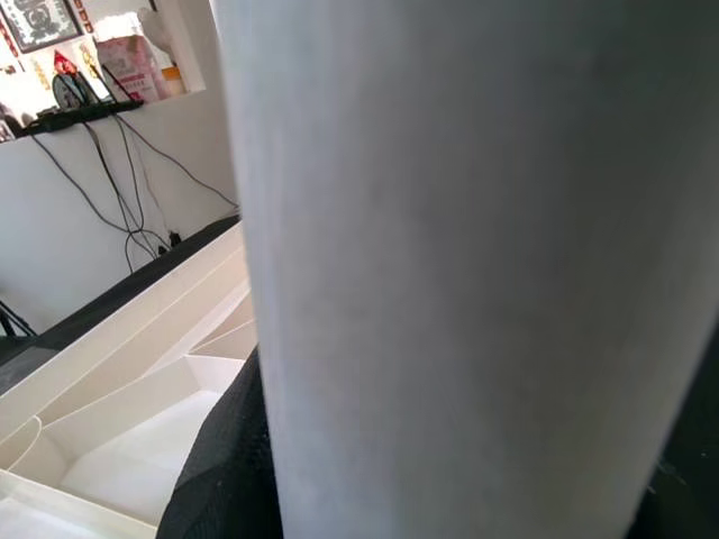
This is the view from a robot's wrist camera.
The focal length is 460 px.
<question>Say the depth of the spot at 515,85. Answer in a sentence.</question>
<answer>The distance from the camera to the spot at 515,85 is 4.4 centimeters.</answer>
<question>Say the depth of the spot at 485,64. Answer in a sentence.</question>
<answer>The distance from the camera to the spot at 485,64 is 4.3 centimeters.</answer>
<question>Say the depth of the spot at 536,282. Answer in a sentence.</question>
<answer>The distance from the camera to the spot at 536,282 is 4.9 centimeters.</answer>
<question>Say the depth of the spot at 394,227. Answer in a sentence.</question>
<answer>The distance from the camera to the spot at 394,227 is 4.9 centimeters.</answer>
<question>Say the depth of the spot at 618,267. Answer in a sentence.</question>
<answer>The distance from the camera to the spot at 618,267 is 4.9 centimeters.</answer>
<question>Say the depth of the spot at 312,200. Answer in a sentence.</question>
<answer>The distance from the camera to the spot at 312,200 is 5.1 centimeters.</answer>
